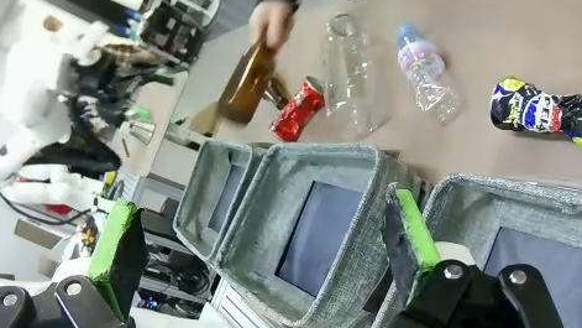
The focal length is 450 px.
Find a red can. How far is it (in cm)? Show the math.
Position in the image: (298, 109)
Endpoints: (280, 137), (320, 84)
Span in pixels = √((320 - 280)² + (137 - 84)²) = 66 px
True span ≈ 12.4 cm
Depth = focal length × true span / span in pixels = 450 × 12.4 / 66 = 84.5 cm
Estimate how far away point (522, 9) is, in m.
0.472
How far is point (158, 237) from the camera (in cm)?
253.3
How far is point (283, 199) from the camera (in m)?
0.726
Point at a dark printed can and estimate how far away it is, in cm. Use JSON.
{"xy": [545, 112], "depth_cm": 35.3}
